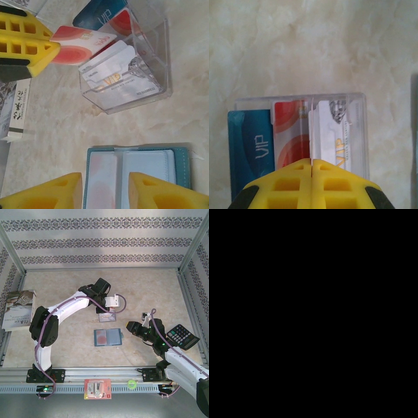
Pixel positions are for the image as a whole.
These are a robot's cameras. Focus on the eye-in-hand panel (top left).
fingers closest to the holder near (180, 160) or the reddish card near (100, 197): holder
the red-and-white credit card near (80, 45) lateral offset from jaws (millimetres): left: 23
fingertip plane to the red-and-white credit card near (80, 45) (millimetres): 138
